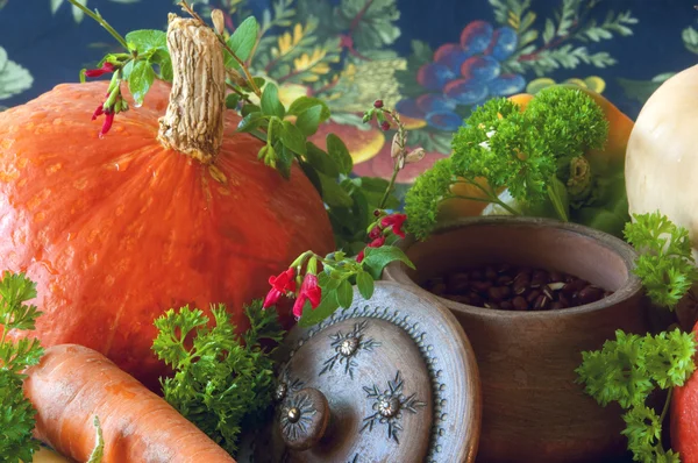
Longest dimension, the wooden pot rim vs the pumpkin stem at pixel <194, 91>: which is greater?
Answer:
The wooden pot rim.
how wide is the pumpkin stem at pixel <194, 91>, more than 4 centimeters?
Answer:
No.
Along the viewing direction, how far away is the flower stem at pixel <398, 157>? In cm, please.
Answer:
60.4 centimeters.
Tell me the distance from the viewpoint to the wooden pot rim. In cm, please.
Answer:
58.8 centimeters.
